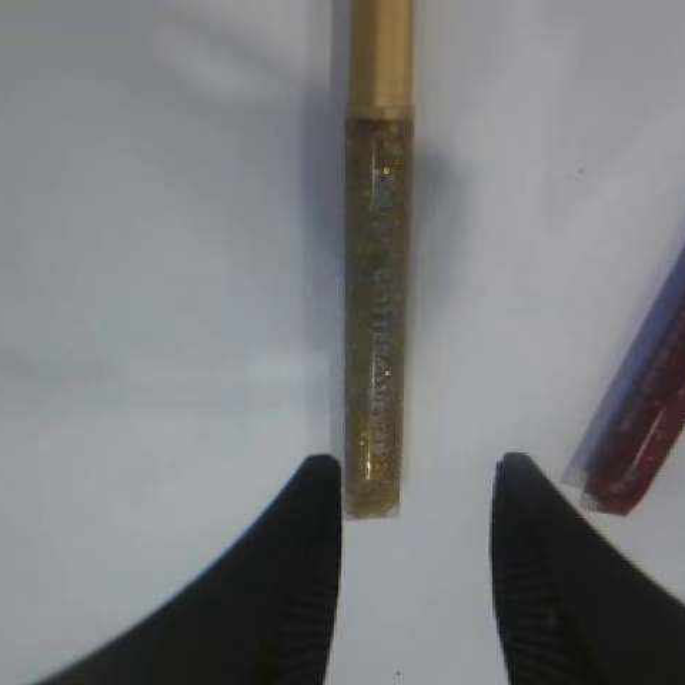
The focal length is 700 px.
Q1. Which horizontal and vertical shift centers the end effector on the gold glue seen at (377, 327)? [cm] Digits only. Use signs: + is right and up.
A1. (-0.8, 1.6)

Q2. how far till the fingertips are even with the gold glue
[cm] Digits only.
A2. 4.2

